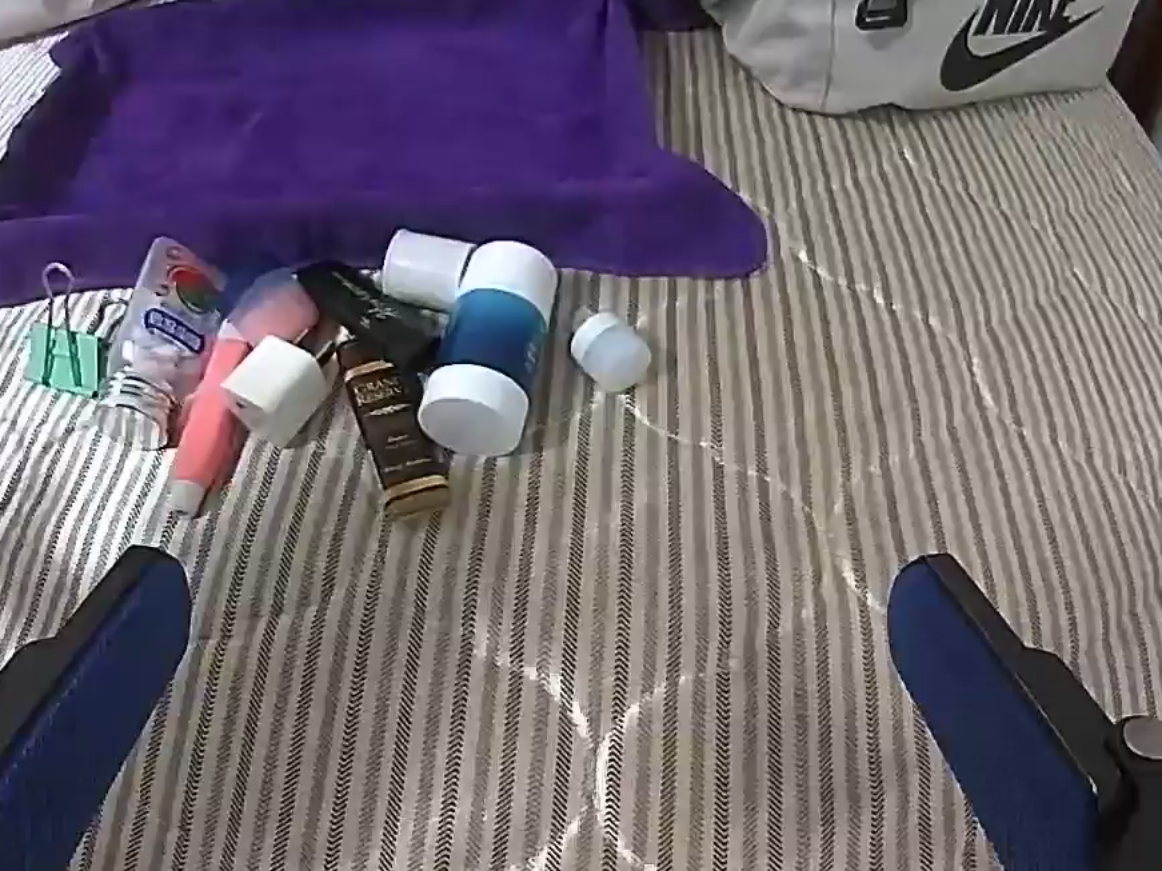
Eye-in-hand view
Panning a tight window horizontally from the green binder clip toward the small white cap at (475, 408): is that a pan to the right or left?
Right
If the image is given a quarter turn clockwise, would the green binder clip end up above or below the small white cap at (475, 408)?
Above
